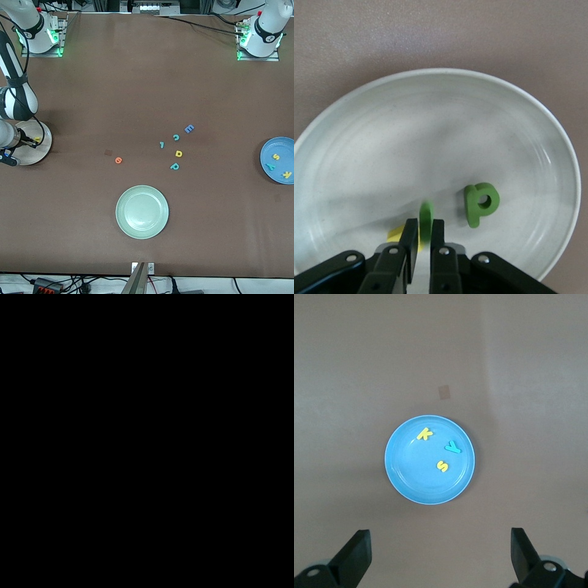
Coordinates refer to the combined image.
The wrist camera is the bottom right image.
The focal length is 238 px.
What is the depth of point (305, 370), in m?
0.537
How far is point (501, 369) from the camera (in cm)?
52.3
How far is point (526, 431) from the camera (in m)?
0.532
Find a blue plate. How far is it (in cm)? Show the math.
Pixel: (407, 478)
Edges: (384, 460), (474, 460)
Size in the image = 474 - 384 = 90 px
Physical size ~ 19.8 cm
Depth = focal length * physical size / size in the image = 238 * 19.8 / 90 = 52.4 cm
